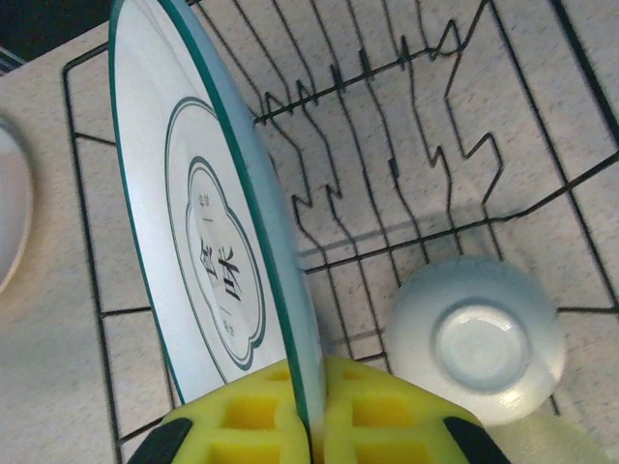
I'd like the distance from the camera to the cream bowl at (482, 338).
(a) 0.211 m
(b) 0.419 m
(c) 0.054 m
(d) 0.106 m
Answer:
a
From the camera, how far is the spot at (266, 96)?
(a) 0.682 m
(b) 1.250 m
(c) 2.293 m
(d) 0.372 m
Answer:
d
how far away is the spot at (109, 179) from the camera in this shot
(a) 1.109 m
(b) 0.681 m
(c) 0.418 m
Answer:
c
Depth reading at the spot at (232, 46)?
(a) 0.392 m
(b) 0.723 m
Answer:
a
